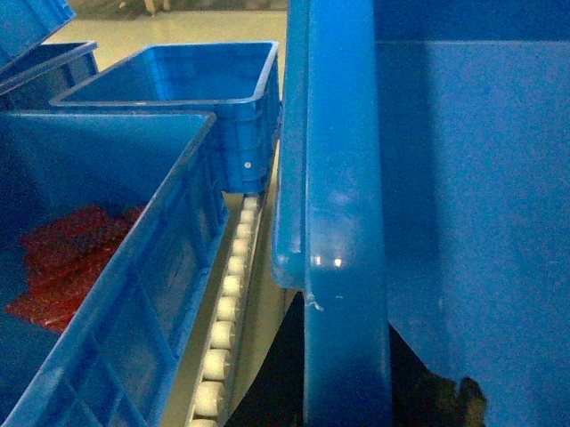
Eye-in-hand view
**Question:** Camera-to-pixel (102, 334) range? Use inches.
**Answer:** 9.4 in.

**Question:** how far away is the empty blue bin at (192, 85) from the camera in this shot
Use inches.
**Answer:** 35.4 in.

**Question:** the depth at pixel (412, 166)? Use inches.
**Answer:** 9.8 in.

**Question:** is pixel (20, 51) nearer to camera compared to pixel (67, 283)
**Answer:** No.

**Question:** How far into the scene is pixel (336, 25), counting from the camera? Use inches.
**Answer:** 3.4 in.

**Question:** Which of pixel (95, 81) and pixel (45, 316) is the camera farther from?
**Answer:** Pixel (95, 81).

